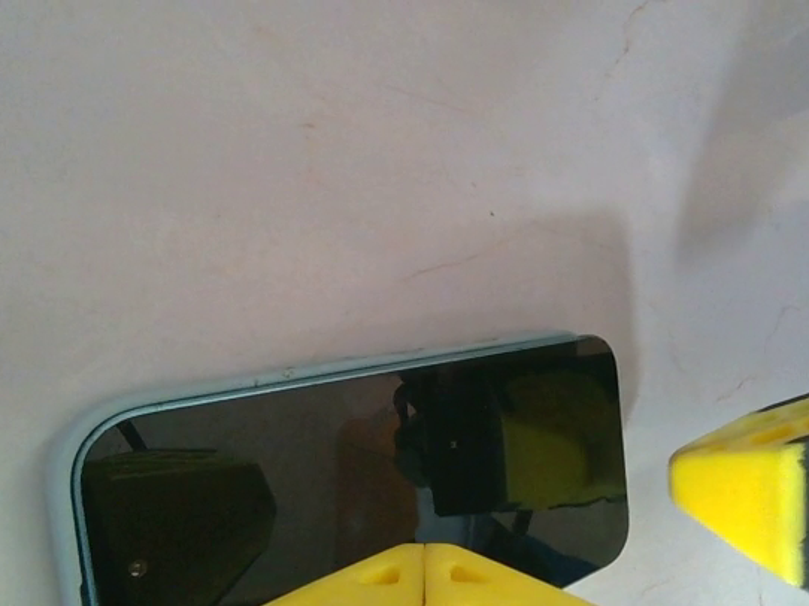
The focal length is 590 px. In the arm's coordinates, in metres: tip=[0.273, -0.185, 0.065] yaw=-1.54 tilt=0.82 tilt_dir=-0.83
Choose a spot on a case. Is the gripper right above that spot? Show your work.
Case: pixel (69, 509)
Where the gripper would land: (294, 524)
Gap right in the picture ≈ -0.043 m
Gap up in the picture ≈ 0.008 m
Picture right, in the arm's axes = (cos(yaw), sin(yaw)) = (cos(-1.54), sin(-1.54)) = (0.031, -1.000)
Picture up, in the arm's axes = (-sin(yaw), cos(yaw)) = (1.000, 0.031)
Move = gap right × picture right + gap up × picture up = -0.043 × (0.031, -1.000) + 0.008 × (1.000, 0.031) = (0.007, 0.043) m
Goal = tip + move = (0.273, -0.185) + (0.007, 0.043) = (0.280, -0.142) m
Length of the move = √(0.007² + 0.043²) = 0.044 m
Lined up (within 0.02 m)? 0.044 ≥ 0.02, so no
